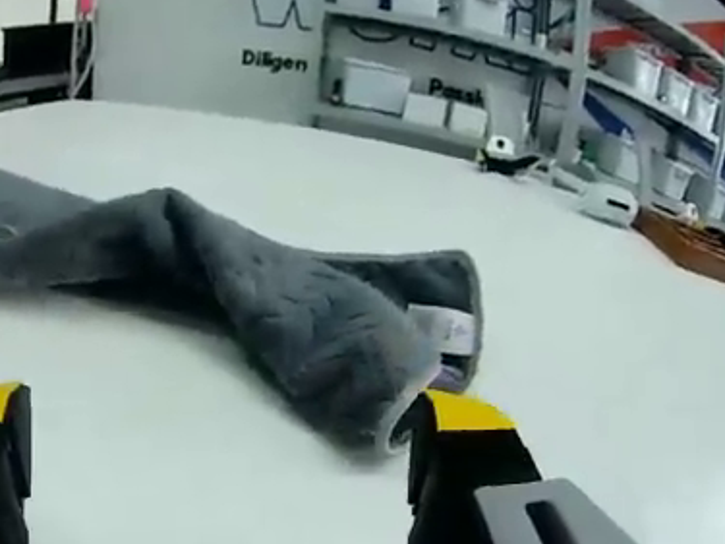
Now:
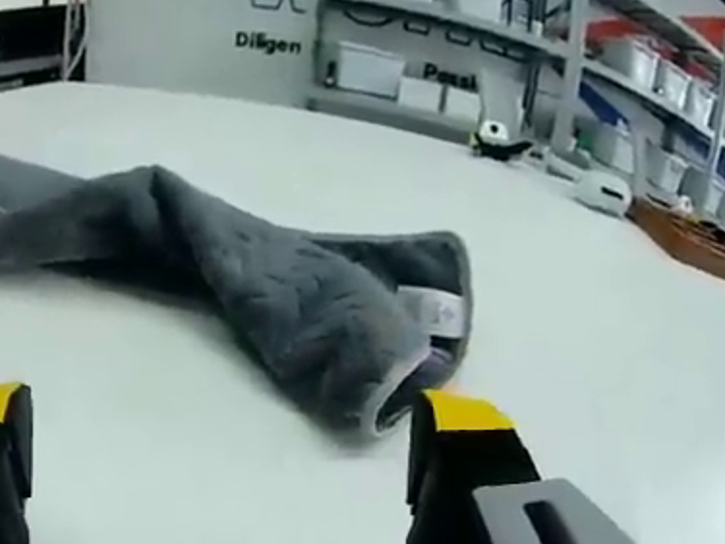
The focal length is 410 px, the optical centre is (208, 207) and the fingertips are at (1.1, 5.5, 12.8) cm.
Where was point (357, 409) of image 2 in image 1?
[371, 427]
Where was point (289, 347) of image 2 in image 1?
[303, 366]
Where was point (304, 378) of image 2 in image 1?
[317, 397]
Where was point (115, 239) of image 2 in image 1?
[129, 260]
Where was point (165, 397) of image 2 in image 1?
[176, 416]
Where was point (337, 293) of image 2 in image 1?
[351, 313]
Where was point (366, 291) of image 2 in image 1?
[379, 310]
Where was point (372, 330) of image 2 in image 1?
[385, 348]
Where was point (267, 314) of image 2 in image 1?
[281, 334]
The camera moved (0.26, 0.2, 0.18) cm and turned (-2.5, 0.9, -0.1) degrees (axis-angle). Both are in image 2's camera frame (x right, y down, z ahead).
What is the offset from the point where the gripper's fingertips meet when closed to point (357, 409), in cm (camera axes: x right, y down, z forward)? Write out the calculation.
In image 1: (371, 427)
Lens distortion: too large to triangulate
Depth by eye ≈ 16.9 cm
Right of the camera ≈ 7.1 cm
Down from the camera ≈ 9.6 cm
From the fingertips = (right, down, depth) - fingertips = (7.1, 9.6, 16.9) - (1.1, 5.5, 12.8) = (6.0, 4.1, 4.1) cm
If I closed now, would that point be between the fingertips? no
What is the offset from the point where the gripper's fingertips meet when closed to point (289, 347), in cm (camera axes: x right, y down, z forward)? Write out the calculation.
In image 1: (303, 366)
Lens distortion: small
Without the rotation = (303, 366) rotated by (2.5, -0.9, 0.1) degrees = (295, 345)
Disparity in x = 295 - 289 = 6 px, too small to triangulate
Depth by eye ≈ 20.2 cm
Right of the camera ≈ 4.2 cm
Down from the camera ≈ 7.3 cm
From the fingertips = (right, down, depth) - fingertips = (4.2, 7.3, 20.2) - (1.1, 5.5, 12.8) = (3.1, 1.8, 7.4) cm
If I closed now, would that point be between the fingertips? no
